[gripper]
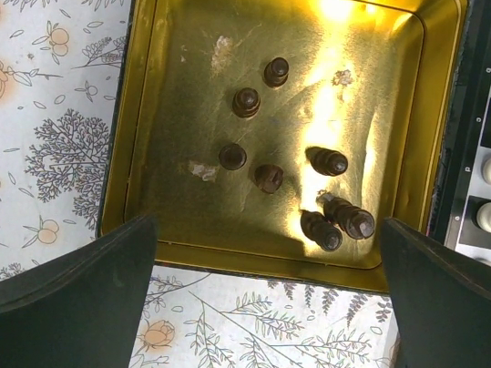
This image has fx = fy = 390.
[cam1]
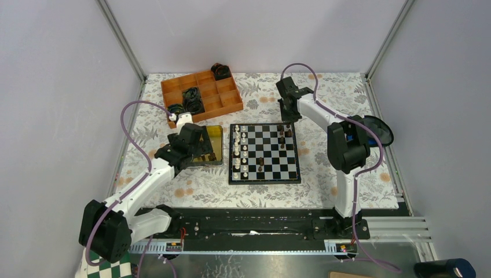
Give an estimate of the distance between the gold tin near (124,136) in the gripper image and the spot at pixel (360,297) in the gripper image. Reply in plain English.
A straight line from the gold tin near (124,136) in the gripper image to the spot at pixel (360,297) in the gripper image would be 17.8 cm long.

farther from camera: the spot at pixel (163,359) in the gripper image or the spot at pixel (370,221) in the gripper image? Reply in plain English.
Comparing the spot at pixel (370,221) in the gripper image and the spot at pixel (163,359) in the gripper image, the more distant object is the spot at pixel (163,359) in the gripper image.

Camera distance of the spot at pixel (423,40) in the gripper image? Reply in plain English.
Seen from the camera, the spot at pixel (423,40) in the gripper image lies at a depth of 23.4 cm.

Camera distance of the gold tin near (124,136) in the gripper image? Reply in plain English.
The range from the camera to the gold tin near (124,136) in the gripper image is 20.2 cm.

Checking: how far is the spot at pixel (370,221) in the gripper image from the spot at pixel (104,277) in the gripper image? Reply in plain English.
The straight-line distance between the spot at pixel (370,221) in the gripper image and the spot at pixel (104,277) in the gripper image is 13.8 cm.

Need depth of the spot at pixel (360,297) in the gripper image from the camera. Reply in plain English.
The camera's distance to the spot at pixel (360,297) in the gripper image comes out to 25.6 cm.

